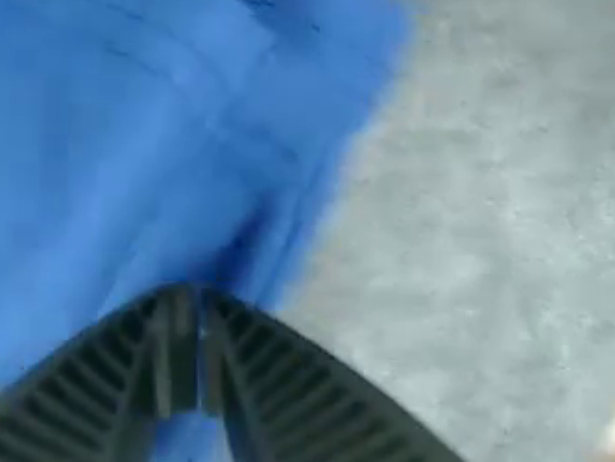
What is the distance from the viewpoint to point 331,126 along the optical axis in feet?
0.48

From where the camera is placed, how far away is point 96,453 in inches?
3.77

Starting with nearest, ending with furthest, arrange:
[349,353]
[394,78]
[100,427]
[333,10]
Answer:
[100,427] → [333,10] → [394,78] → [349,353]

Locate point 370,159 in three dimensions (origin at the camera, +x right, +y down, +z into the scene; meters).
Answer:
(0.013, -0.014, 0.168)

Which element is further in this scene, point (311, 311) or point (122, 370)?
point (311, 311)

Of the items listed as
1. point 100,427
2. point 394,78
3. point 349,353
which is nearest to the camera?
point 100,427

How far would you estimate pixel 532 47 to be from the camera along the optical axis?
6.37 inches

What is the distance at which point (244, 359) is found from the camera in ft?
0.38

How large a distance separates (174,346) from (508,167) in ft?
0.27

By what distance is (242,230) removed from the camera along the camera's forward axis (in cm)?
14.9

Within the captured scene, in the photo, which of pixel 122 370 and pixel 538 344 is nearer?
pixel 122 370

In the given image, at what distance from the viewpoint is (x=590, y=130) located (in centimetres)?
16.8

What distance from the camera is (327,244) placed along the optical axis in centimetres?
17.5

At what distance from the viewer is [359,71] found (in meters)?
0.14

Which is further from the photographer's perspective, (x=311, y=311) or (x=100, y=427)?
(x=311, y=311)

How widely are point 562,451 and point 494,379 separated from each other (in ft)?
0.08

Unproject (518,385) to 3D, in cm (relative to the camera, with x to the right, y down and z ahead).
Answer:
(4.5, 3.3, 18.9)

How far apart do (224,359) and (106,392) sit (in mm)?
18

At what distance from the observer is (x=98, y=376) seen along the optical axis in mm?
109

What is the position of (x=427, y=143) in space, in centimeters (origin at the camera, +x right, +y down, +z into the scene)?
(2.4, -1.8, 16.8)

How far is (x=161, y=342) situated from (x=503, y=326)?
0.09 m

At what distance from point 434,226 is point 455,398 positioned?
0.04 meters
